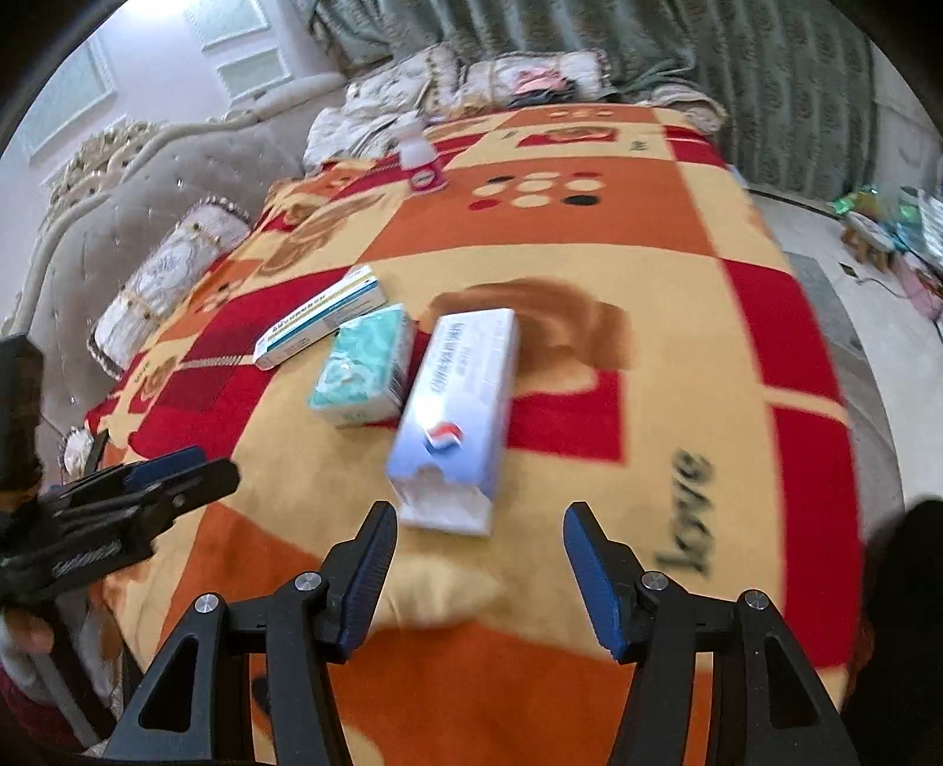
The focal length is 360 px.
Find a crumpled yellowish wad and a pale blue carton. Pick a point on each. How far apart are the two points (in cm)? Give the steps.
Crumpled yellowish wad: at (447, 589), depth ≈ 13.1 cm
Pale blue carton: at (457, 412), depth ≈ 17.3 cm
Offset across the image ≈ 6.9 cm
Depth offset = 17.3 - 13.1 = 4.2 cm
Distance = √(offset across the image² + depth offset²) = √(6.9² + 4.2²) = 8.1 cm
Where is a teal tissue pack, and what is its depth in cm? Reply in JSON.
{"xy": [366, 367], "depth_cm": 19.5}
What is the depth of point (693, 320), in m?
0.188
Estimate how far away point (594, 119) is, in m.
0.519
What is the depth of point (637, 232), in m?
0.251
